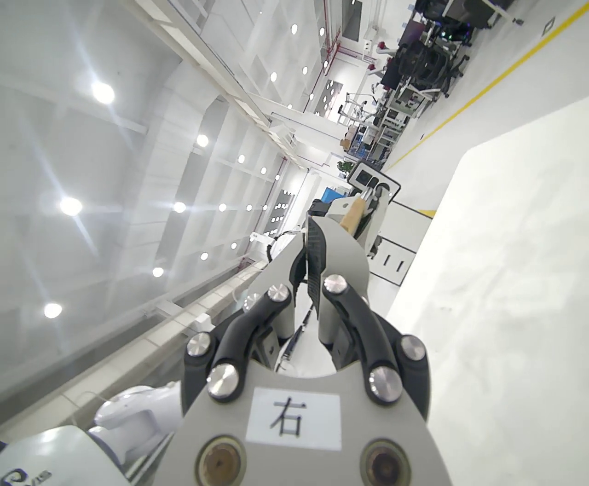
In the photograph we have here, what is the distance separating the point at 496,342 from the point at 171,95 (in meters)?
4.694

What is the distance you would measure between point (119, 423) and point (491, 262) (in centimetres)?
82.6

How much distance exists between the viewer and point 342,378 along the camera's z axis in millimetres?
73

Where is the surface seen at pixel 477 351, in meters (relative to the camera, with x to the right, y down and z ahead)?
(0.255, 0.167, 0.277)

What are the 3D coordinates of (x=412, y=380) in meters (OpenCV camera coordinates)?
(0.042, 0.053, 0.072)

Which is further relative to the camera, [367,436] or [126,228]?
[126,228]

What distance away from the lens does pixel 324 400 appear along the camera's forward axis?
6.7 centimetres

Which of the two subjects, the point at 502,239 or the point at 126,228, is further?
the point at 126,228

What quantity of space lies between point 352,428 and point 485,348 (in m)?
0.332

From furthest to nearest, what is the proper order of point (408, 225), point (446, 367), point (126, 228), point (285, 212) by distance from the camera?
1. point (285, 212)
2. point (126, 228)
3. point (408, 225)
4. point (446, 367)

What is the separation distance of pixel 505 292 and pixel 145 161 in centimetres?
459.0

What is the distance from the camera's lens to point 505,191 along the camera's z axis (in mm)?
352

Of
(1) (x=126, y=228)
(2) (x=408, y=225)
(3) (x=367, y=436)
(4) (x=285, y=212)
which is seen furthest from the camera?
(4) (x=285, y=212)

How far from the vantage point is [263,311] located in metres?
0.094

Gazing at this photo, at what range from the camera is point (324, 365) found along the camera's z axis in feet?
12.845

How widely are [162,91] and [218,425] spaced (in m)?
4.761

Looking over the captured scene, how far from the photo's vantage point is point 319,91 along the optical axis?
756.7 centimetres

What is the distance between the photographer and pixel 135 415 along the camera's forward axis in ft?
1.554

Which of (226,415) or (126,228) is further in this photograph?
(126,228)

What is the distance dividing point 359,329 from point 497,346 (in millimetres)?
308

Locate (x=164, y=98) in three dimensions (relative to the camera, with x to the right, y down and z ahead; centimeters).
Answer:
(-215.1, -220.6, 359.4)

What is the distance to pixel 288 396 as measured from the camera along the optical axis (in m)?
0.068

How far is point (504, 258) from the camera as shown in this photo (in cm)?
30.1
